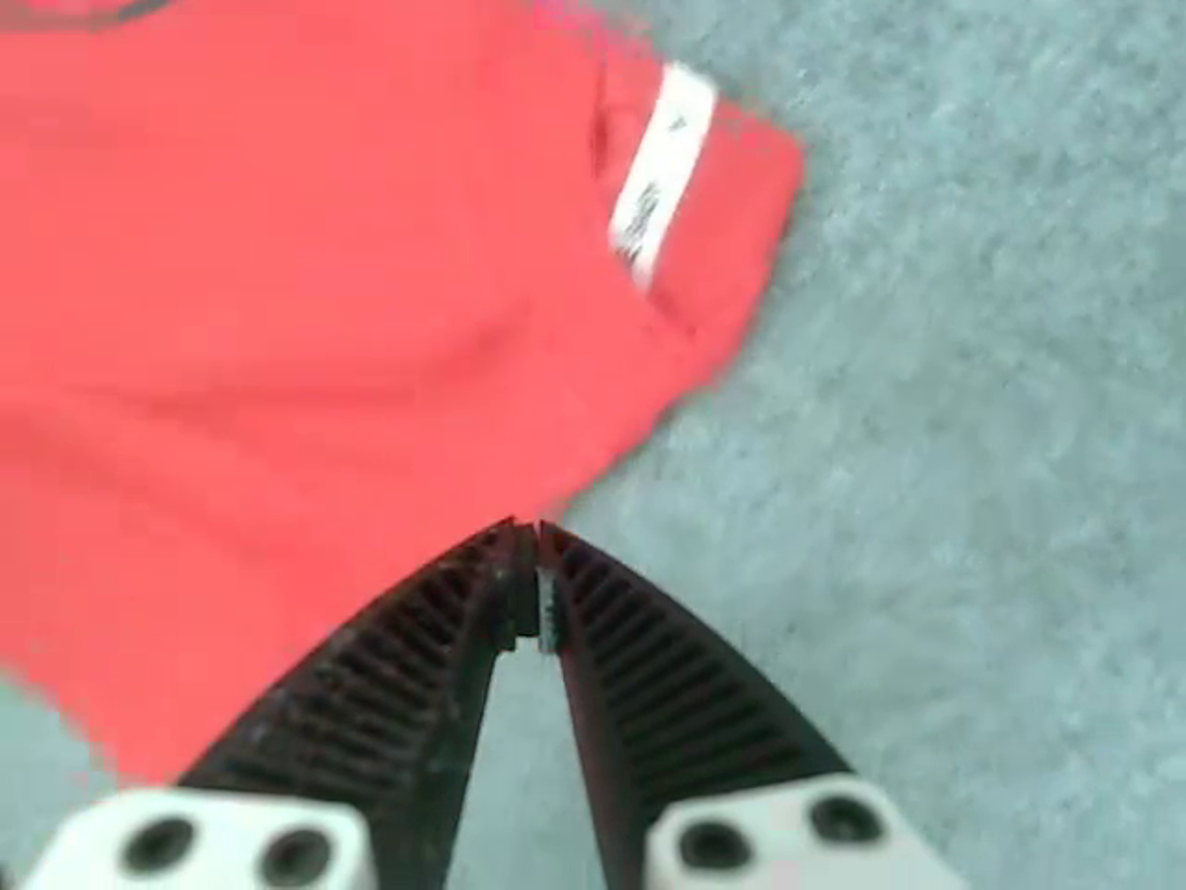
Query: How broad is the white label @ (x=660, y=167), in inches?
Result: Probably around 0.5 in.
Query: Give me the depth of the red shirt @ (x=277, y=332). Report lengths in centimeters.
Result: Somewhere near 18.1 cm.
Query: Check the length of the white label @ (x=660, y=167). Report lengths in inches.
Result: I'd guess 1.5 in.
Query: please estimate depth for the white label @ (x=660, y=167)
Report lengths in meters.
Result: The camera is 0.171 m from the white label @ (x=660, y=167).
